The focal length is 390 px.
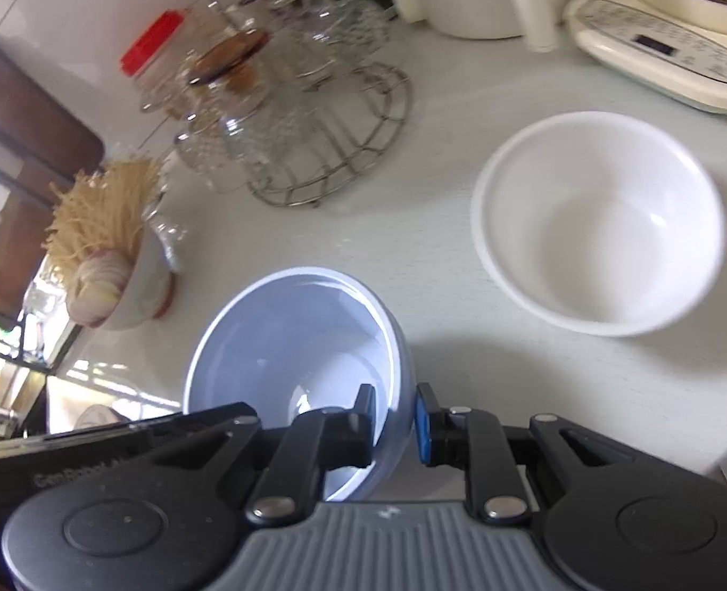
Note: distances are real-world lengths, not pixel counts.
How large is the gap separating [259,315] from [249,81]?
0.150m

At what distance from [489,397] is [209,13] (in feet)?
1.501

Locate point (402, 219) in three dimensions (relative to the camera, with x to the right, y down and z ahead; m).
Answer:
(0.026, -0.050, 0.256)

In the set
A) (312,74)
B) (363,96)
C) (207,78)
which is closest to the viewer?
(207,78)

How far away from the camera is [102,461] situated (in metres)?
0.104

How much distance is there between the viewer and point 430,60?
0.308 meters

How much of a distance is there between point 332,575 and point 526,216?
0.644ft

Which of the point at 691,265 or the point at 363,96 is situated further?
the point at 363,96

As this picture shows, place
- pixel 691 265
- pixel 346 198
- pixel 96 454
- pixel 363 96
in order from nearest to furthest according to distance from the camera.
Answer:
pixel 96 454
pixel 691 265
pixel 346 198
pixel 363 96

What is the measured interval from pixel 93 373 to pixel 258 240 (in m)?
0.306

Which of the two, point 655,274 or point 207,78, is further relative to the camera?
point 207,78

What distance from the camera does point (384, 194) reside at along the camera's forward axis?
0.895 ft

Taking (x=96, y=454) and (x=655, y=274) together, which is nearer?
(x=96, y=454)

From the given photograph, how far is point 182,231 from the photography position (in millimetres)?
396

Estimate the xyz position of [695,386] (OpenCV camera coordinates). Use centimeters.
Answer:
(16.1, 4.5, 13.7)

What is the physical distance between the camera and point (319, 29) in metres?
0.242

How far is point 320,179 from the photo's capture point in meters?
0.297

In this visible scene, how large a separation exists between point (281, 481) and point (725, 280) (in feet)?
0.735

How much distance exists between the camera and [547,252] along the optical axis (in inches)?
7.92

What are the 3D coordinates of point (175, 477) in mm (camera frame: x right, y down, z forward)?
(-35, 33, 60)

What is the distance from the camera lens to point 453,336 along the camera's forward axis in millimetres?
211

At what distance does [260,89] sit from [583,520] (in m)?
0.263

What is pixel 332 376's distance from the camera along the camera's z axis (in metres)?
0.186
